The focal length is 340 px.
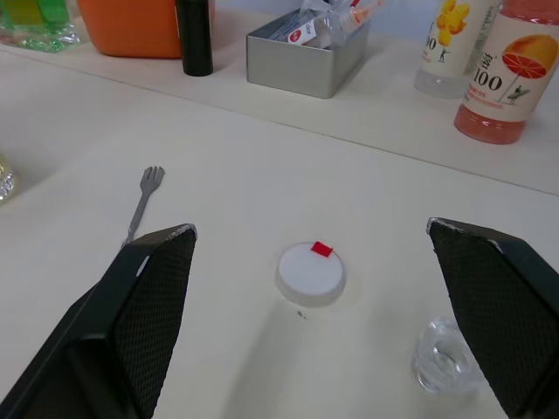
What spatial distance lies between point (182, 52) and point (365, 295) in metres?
0.362

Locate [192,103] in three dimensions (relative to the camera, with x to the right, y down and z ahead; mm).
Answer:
(-91, -111, 367)

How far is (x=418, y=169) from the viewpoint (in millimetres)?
293

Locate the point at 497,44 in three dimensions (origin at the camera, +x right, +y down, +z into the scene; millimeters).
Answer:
(195, -143, 297)

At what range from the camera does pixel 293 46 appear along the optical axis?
14.70 inches

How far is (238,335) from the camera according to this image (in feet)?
0.546

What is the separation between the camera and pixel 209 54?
41.1cm

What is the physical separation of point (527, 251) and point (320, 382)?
112 millimetres

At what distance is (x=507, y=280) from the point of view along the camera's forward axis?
2.66 inches

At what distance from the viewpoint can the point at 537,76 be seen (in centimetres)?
29.1

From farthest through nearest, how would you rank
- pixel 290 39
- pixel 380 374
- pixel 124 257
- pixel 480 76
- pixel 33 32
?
pixel 33 32 → pixel 290 39 → pixel 480 76 → pixel 380 374 → pixel 124 257

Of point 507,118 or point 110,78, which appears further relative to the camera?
point 110,78

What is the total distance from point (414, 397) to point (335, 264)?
75mm

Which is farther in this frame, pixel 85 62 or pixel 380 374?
pixel 85 62

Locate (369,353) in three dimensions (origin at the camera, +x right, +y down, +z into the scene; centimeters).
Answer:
(4.4, 7.1, 16.3)

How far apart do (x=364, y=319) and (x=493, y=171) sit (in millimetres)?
211

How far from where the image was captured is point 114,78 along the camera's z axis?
0.410 meters

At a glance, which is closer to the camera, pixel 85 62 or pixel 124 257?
pixel 124 257

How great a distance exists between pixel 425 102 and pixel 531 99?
118 millimetres

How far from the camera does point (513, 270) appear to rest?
66 mm

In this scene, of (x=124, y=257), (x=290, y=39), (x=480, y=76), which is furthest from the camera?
(x=290, y=39)

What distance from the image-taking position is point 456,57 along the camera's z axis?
38.0 centimetres

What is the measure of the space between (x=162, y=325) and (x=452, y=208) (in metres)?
0.241
